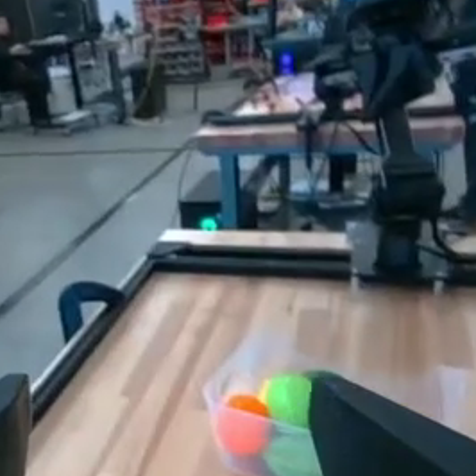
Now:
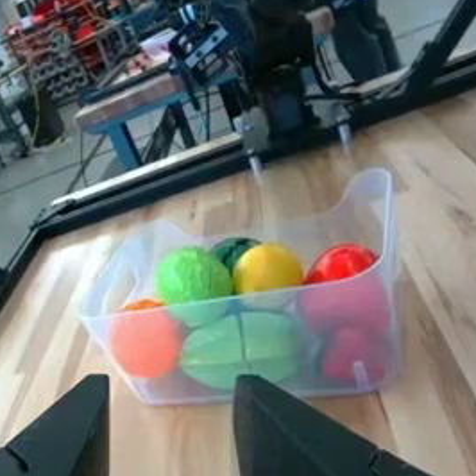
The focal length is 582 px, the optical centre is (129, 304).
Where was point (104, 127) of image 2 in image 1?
[218, 152]
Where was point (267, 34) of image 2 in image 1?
[399, 185]
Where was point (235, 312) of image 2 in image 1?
hidden
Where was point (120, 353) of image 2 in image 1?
[226, 433]
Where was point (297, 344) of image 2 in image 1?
out of view
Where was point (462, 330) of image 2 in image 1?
out of view
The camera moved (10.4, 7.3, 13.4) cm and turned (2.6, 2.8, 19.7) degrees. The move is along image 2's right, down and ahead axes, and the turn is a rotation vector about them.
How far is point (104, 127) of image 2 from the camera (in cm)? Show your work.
Same point in image 1: (218, 152)
Lens distortion: small
Without the rotation = (218, 152) rotated by (-2.6, -2.8, -19.7) degrees = (138, 164)
Disparity in y = 164 − 127 = 37 px
Pixels from centre = 164 − 304 = -140 px
Depth = (focal length × move down − pixels from centre × move ahead) ÷ disparity = (582 × 7.3 − (-140) × 13.4) ÷ 37 = (4248.6 − (-1876)) ÷ 37 = 6124.6 ÷ 37 = 165.5 cm
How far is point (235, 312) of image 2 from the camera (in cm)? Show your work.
Same point in image 1: hidden, so can't triangulate
Estimated depth ≈ 32.2 cm
